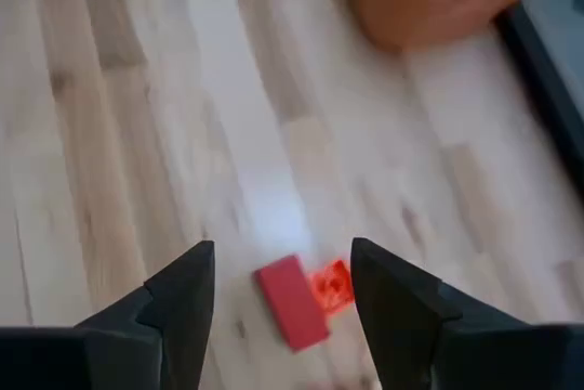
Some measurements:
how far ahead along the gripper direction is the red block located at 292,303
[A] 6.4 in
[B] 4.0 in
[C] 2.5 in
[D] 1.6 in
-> B
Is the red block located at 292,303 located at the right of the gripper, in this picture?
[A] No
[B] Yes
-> B
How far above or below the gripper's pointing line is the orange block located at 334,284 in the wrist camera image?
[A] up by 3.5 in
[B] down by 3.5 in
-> B
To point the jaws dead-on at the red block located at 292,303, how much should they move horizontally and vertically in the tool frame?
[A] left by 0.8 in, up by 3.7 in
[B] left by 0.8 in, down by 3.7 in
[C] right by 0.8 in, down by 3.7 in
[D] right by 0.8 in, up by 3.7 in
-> C
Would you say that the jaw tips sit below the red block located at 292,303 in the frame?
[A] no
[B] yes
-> A
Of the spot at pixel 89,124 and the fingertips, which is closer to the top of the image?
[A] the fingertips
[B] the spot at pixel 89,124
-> B
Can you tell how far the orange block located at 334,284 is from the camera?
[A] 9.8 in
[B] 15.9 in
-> A
